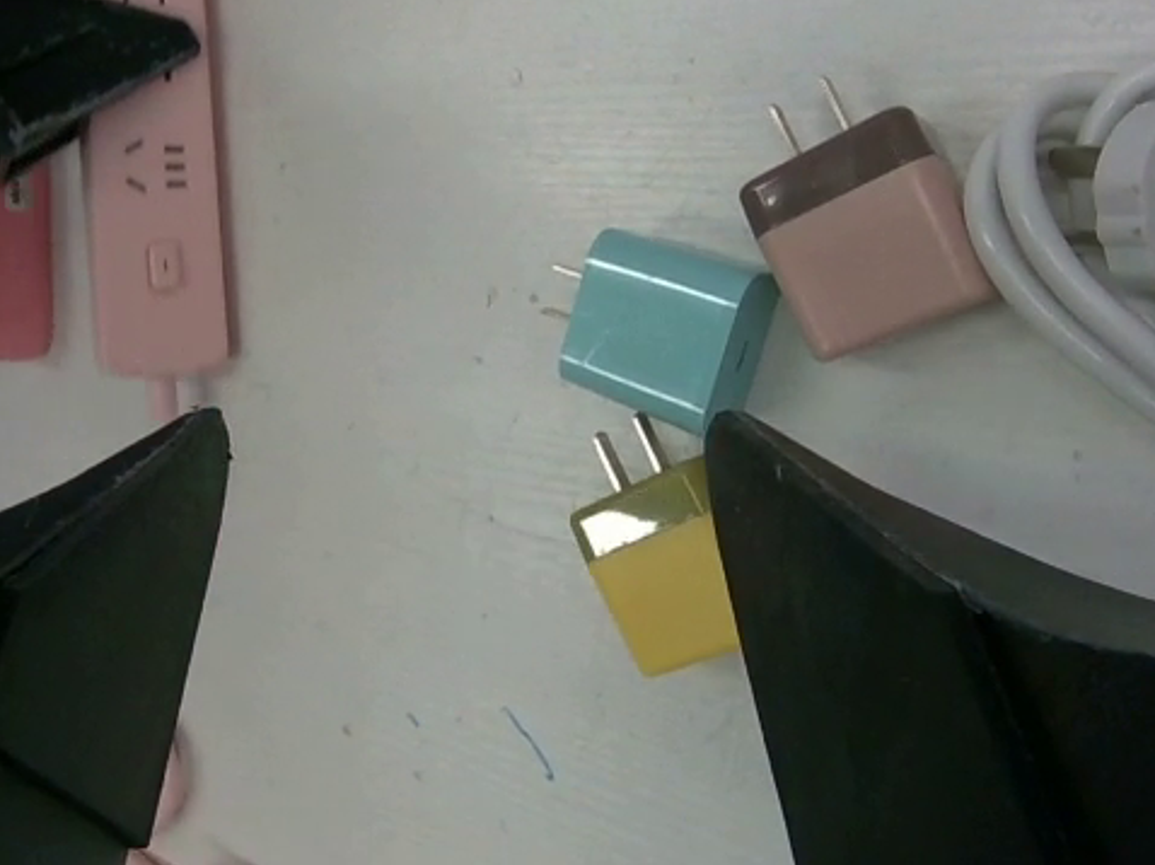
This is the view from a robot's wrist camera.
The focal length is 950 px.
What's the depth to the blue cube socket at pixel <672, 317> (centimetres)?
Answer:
Measured from the camera, the blue cube socket at pixel <672, 317> is 22.5 cm away.
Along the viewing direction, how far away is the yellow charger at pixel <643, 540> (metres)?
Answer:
The yellow charger at pixel <643, 540> is at a depth of 0.232 m.
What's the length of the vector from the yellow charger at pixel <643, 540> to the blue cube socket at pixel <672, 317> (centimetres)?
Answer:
distance from the yellow charger at pixel <643, 540> to the blue cube socket at pixel <672, 317> is roughly 5.5 cm
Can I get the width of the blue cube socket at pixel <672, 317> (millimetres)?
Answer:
The true width of the blue cube socket at pixel <672, 317> is 47 mm.
